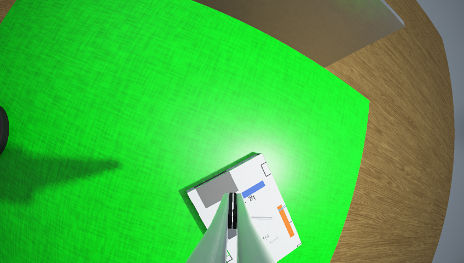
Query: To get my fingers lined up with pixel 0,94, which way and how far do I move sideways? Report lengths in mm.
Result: 401 to the left
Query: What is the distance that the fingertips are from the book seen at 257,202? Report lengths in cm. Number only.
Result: 16.2
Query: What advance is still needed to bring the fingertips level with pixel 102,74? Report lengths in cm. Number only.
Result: 13.0
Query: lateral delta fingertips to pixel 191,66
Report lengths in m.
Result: 0.064 to the left
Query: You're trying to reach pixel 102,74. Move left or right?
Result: left
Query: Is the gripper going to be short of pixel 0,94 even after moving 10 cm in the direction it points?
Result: No
